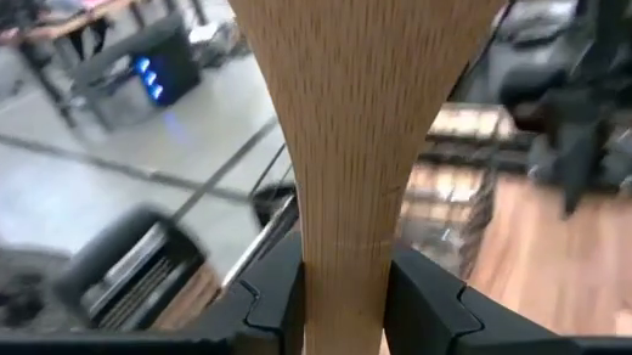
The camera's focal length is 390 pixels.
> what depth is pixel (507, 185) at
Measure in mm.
~599 mm
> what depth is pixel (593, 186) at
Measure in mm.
~552 mm
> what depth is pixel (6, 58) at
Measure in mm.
~3754 mm
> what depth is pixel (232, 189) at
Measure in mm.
~2270 mm
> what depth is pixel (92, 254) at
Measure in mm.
~285 mm
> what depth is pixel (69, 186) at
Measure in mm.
~2629 mm
